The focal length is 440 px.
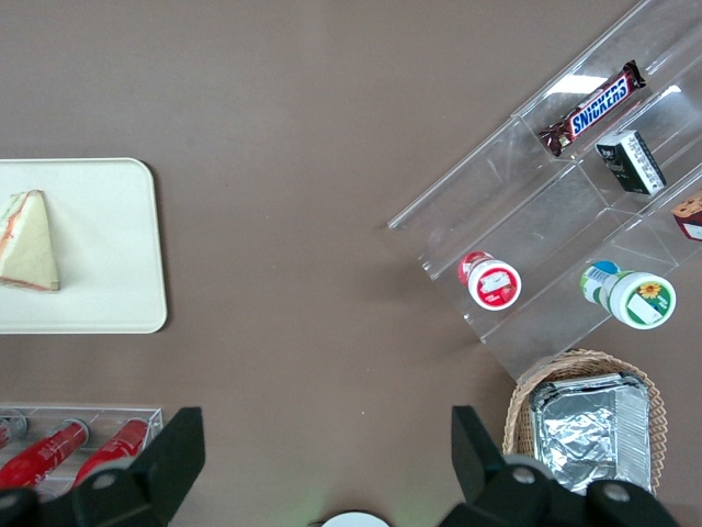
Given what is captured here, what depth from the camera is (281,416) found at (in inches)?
26.92

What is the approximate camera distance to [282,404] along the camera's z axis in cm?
67.9

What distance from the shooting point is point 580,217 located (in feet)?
1.99

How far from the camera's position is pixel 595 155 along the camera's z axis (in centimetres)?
58.4

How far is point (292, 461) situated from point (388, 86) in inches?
23.05

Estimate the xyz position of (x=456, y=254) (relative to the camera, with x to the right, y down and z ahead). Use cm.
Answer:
(14.0, -0.9, 61.5)

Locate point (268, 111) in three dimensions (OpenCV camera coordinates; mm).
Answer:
(-121, -201, 588)

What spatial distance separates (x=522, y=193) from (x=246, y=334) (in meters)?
0.45

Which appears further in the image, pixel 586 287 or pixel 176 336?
pixel 176 336

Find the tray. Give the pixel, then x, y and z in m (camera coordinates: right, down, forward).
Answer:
(111, 276), at (-0.361, 0.023, 0.641)

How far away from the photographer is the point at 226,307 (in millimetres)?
647

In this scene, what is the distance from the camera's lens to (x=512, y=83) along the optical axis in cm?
57.1

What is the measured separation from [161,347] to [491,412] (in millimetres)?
515

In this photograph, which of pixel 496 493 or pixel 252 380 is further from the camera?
pixel 252 380

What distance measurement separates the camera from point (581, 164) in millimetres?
593

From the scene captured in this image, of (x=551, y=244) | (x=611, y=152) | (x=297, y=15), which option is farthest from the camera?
(x=551, y=244)

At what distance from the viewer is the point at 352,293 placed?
0.64 metres
